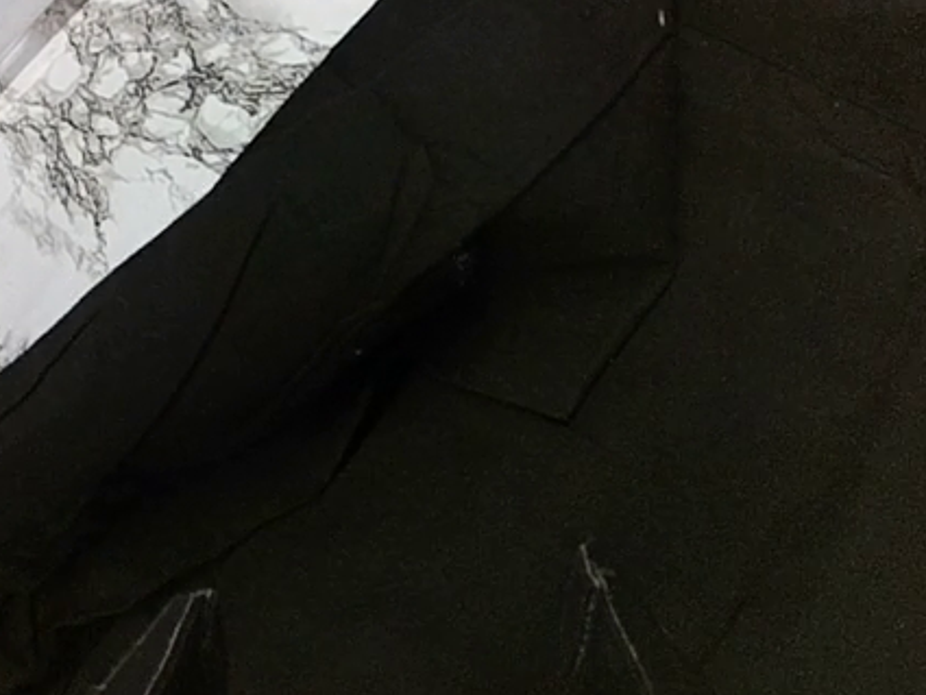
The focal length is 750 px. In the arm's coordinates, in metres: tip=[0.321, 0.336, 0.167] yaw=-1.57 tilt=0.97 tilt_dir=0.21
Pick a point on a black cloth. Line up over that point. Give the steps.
Black cloth: pixel (591, 399)
Spot straight below the gripper: (507, 616)
Error right in the picture ≈ 0.033 m
Error up in the picture ≈ 0.070 m
Picture right, in the arm's axes = (cos(yaw), sin(yaw)) = (cos(-1.57), sin(-1.57)) = (0.001, -1.000)
Picture up, in the arm's axes = (-sin(yaw), cos(yaw)) = (1.000, 0.001)
Move = error right * picture right + error up * picture up = 0.033 * (0.001, -1.000) + 0.070 * (1.000, 0.001) = (0.070, -0.033) m
Target = tip + move = (0.321, 0.336) + (0.070, -0.033) = (0.391, 0.303) m
Distance to move = sqrt(0.070^2 + (-0.033)^2) = 0.077 m
Lined up before moving (within 0.02 m)? 0.077 >= 0.02, so no
